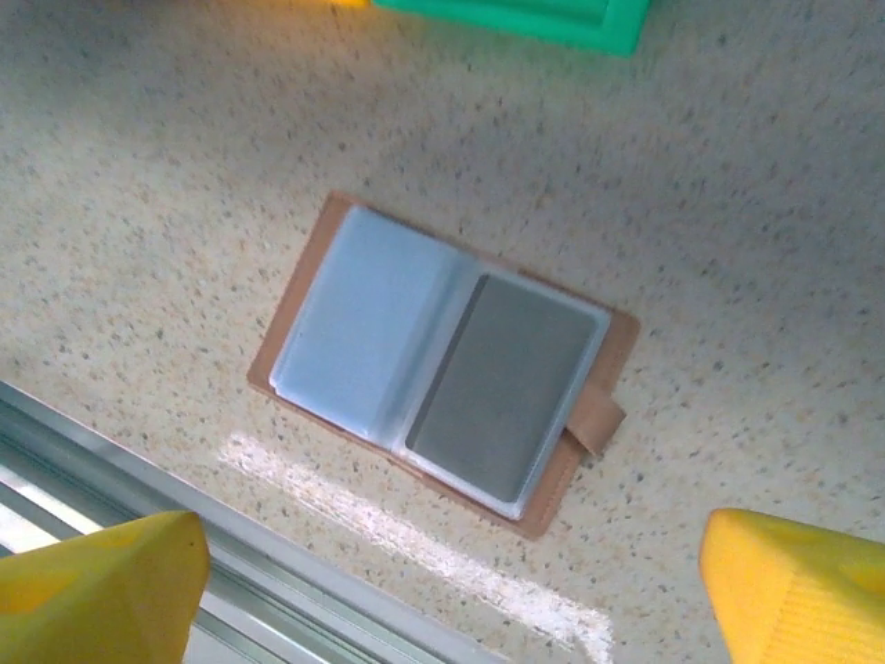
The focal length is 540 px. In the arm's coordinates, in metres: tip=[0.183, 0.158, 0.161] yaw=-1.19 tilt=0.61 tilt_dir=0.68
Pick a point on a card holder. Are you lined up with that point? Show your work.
Card holder: pixel (419, 372)
Spot straight below the gripper: (517, 459)
Gap right in the picture ≈ -0.043 m
Gap up in the picture ≈ 0.037 m
Picture right, in the arm's axes = (cos(yaw), sin(yaw)) = (cos(-1.19), sin(-1.19)) = (0.372, -0.928)
Picture up, in the arm's axes = (-sin(yaw), cos(yaw)) = (0.928, 0.372)
Move = gap right × picture right + gap up × picture up = -0.043 × (0.372, -0.928) + 0.037 × (0.928, 0.372) = (0.018, 0.054) m
Goal = tip + move = (0.183, 0.158) + (0.018, 0.054) = (0.201, 0.212) m
Distance to move = √(0.018² + 0.054²) = 0.057 m
Lined up (within 0.02 m)? 0.057 ≥ 0.02, so no
